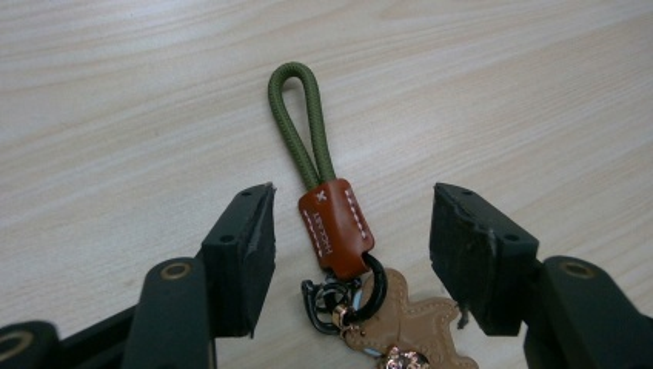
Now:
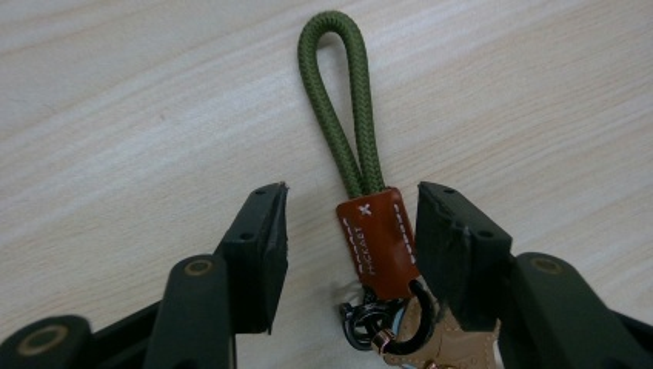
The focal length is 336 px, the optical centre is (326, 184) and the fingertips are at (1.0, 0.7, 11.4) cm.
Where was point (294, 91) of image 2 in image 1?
[264, 118]
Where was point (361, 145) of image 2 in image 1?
[316, 151]
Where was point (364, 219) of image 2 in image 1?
[320, 204]
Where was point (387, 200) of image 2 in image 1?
[338, 186]
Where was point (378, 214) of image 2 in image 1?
[331, 198]
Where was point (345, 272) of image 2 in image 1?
[308, 262]
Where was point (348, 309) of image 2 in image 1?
[310, 285]
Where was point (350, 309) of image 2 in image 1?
[311, 285]
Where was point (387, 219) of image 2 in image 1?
[340, 202]
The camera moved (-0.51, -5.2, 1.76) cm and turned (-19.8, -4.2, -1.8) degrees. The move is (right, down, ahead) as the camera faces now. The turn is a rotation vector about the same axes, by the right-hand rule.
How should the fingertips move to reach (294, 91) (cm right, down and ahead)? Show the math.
In image 1: (264, 118)
Lens distortion: small
Corrected for the turn = (264, 118) rotated by (19.8, 4.2, 1.8) degrees = (287, -17)
Shift in y = -17 − 91 = -108 px
Pixels from centre = -17 − 184 = -201 px
Depth = (focal length × move down − pixels from centre × move ahead) / shift = (336 × (-5.2) − (-201) × 1.76) / (-108) = (-1747.2 − (-353.76)) / (-108) = -1393.44 / (-108) = 12.9 cm
Right of the camera = (x − centre x) × depth / focal length = (294 − 326) × 12.9 / 336 = -1.2 cm
Down from the camera = (y − centre y) × depth / focal length = (91 − 184) × 12.9 / 336 = -3.6 cm
From the fingertips = (right, down, depth) − fingertips = (-1.2, -3.6, 12.9) − (1.0, 0.7, 11.4) = (-2.2, -4.3, 1.5) cm
If I closed now, would that point be between the fingertips? no
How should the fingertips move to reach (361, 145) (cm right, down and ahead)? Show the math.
In image 1: (316, 151)
Lens distortion: small
Corrected for the turn = (316, 151) rotated by (19.8, 4.2, 1.8) degrees = (344, 24)
Shift in y = 24 − 145 = -121 px
Pixels from centre = 24 − 184 = -160 px
Depth = (focal length × move down − pixels from centre × move ahead) / shift = (336 × (-5.2) − (-160) × 1.76) / (-121) = (-1747.2 − (-281.6)) / (-121) = -1465.6 / (-121) = 12.1 cm
Right of the camera = (x − centre x) × depth / focal length = (361 − 326) × 12.1 / 336 = 1.3 cm
Down from the camera = (y − centre y) × depth / focal length = (145 − 184) × 12.1 / 336 = -1.4 cm
From the fingertips = (right, down, depth) − fingertips = (1.3, -1.4, 12.1) − (1.0, 0.7, 11.4) = (0.3, -2.1, 0.7) cm
If I closed now, would that point be between the fingertips? no
